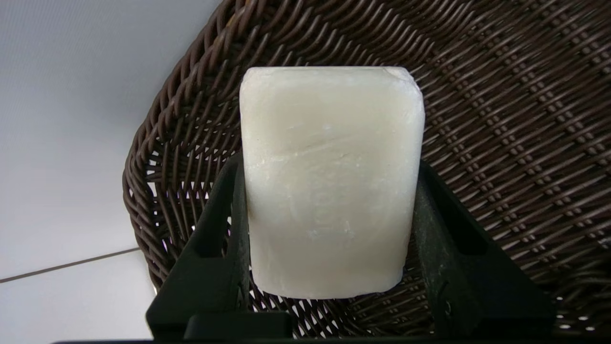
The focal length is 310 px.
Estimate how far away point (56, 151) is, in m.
0.18
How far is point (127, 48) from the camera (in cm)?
13.8
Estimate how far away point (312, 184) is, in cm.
10.6
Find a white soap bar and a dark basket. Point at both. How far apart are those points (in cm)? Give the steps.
White soap bar: pixel (334, 117), depth ≈ 10.0 cm
Dark basket: pixel (506, 60), depth ≈ 14.8 cm
Gap across the image ≈ 9.6 cm
Depth gap = 14.8 − 10.0 = 4.8 cm
Total distance = √(gap across the image² + depth gap²) = √(9.6² + 4.8²) = 10.7 cm
